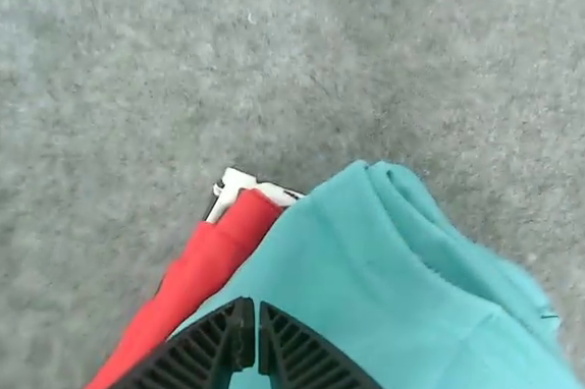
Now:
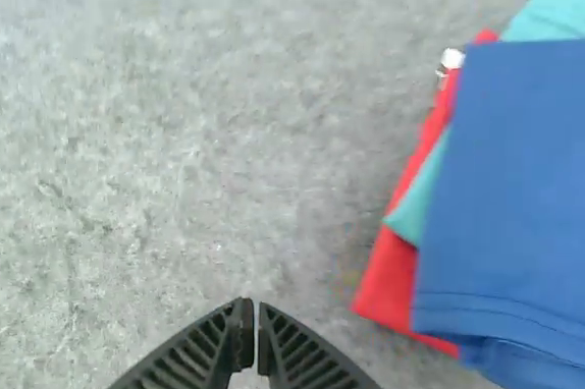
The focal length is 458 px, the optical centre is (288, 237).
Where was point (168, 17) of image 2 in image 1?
out of view
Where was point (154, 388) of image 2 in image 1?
on the gripper
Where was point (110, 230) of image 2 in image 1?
out of view
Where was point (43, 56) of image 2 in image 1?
out of view
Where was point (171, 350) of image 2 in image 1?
on the gripper
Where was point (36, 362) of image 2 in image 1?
out of view
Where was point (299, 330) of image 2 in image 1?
on the gripper
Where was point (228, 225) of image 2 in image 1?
out of view
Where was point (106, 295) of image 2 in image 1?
out of view
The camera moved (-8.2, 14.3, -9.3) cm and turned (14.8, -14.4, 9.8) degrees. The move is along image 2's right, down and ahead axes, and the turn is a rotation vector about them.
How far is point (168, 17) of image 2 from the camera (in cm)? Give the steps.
In image 1: out of view, so can't triangulate
Depth by eye ≈ 31.9 cm
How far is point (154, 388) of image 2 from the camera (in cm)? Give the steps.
In image 1: it moves with the camera, so can't triangulate
Depth by eye ≈ 9.4 cm
